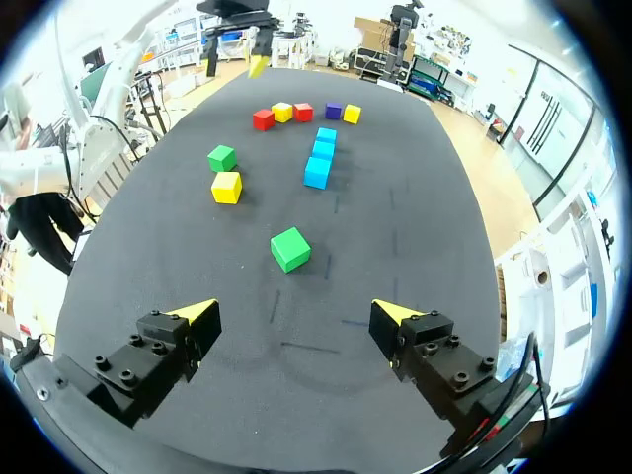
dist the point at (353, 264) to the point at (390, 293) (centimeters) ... 5.7
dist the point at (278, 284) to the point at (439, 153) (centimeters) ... 44.8
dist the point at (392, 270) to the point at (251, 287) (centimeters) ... 16.3
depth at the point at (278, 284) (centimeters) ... 21.4
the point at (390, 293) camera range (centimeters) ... 21.5
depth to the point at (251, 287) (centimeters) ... 21.0
